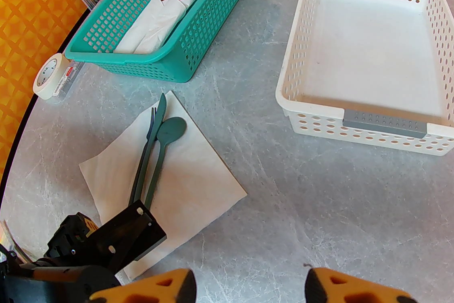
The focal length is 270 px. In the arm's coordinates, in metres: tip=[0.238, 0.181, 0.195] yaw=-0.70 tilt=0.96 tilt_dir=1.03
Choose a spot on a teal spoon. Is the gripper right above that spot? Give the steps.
Teal spoon: at (170, 130)
Where the gripper would land: (289, 267)
Error right in the picture ≈ -0.145 m
Error up in the picture ≈ 0.175 m
Picture right, in the arm's axes = (cos(yaw), sin(yaw)) = (cos(-0.70), sin(-0.70)) = (0.765, -0.644)
Picture up, in the arm's axes = (-sin(yaw), cos(yaw)) = (0.644, 0.765)
Move = error right × picture right + error up × picture up = -0.145 × (0.765, -0.644) + 0.175 × (0.644, 0.765) = (0.002, 0.227) m
Target = tip + move = (0.238, 0.181) + (0.002, 0.227) = (0.240, 0.408) m
Distance to move = √(0.002² + 0.227²) = 0.227 m
Lined up (within 0.02 m)? 0.227 ≥ 0.02, so no
